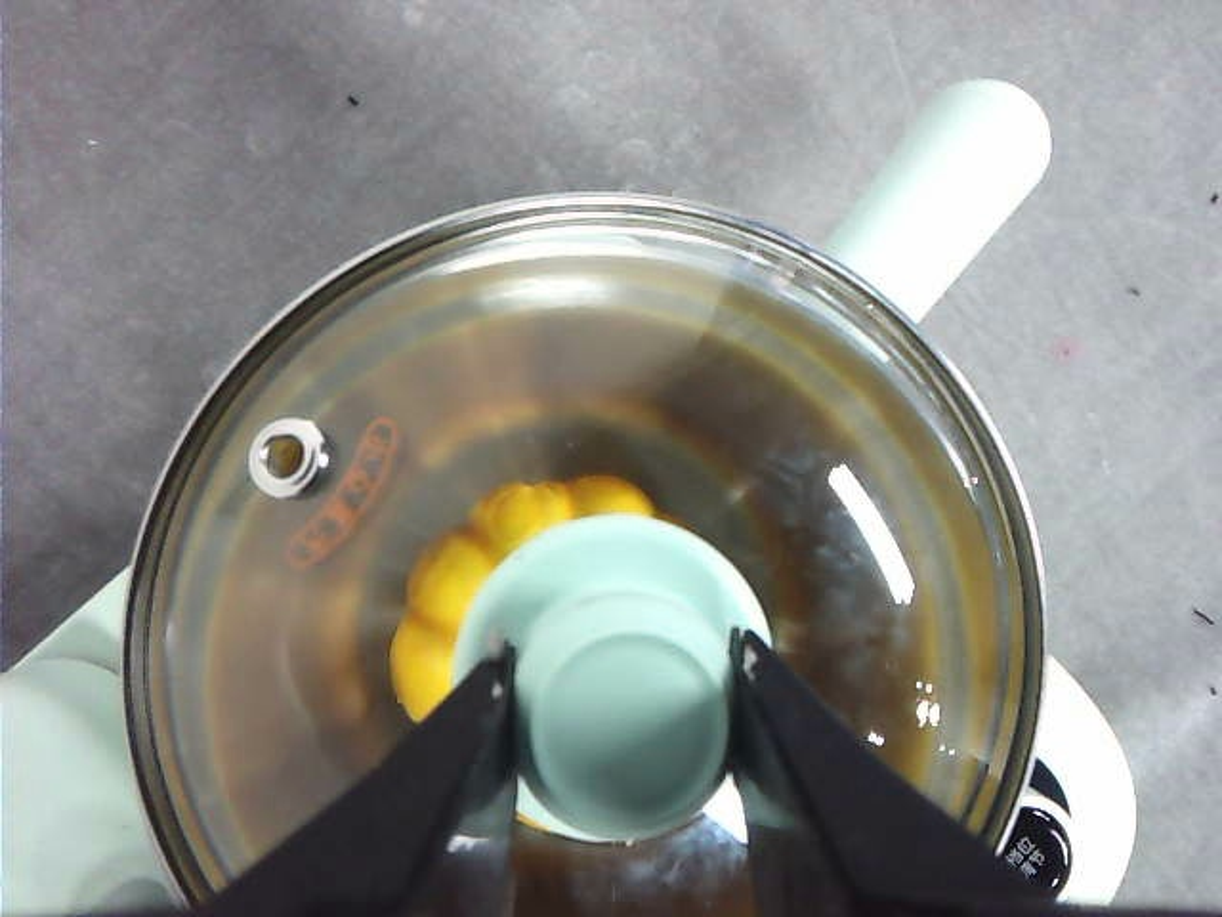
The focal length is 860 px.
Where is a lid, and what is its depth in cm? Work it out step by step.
Location: (524, 352)
Endpoints: (136, 562), (1022, 503)
Apparent size = sqrt((1022 - 136)**2 + (562 - 503)**2) = 888 px
Actual size ~ 15.4 cm
Depth = focal length * actual size / apparent size = 860 * 15.4 / 888 = 14.9 cm
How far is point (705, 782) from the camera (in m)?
0.10
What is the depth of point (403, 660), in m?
0.15
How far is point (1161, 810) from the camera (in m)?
0.31
